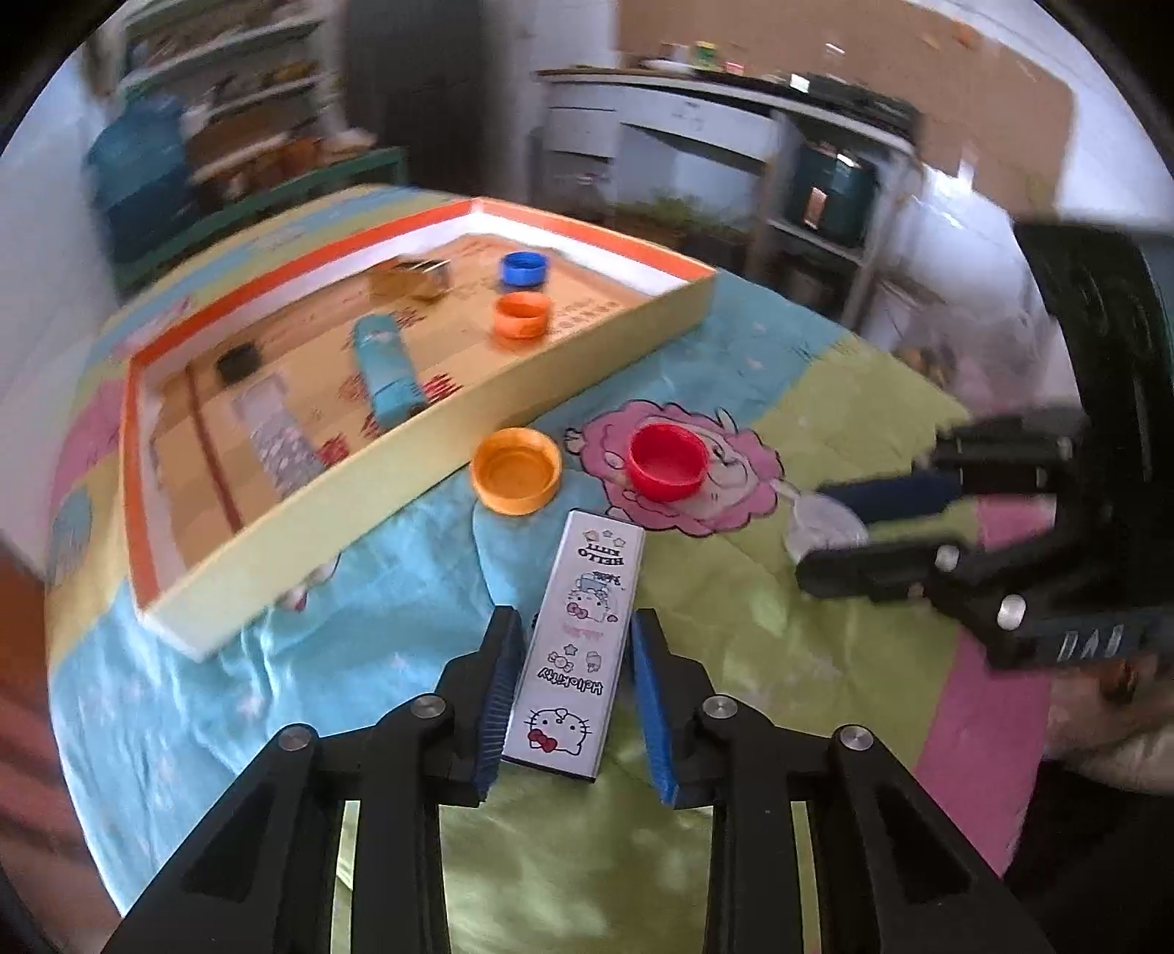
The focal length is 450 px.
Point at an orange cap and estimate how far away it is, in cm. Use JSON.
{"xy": [515, 472], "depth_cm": 15.8}
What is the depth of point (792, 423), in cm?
19.4
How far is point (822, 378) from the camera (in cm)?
22.3
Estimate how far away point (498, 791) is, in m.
0.097
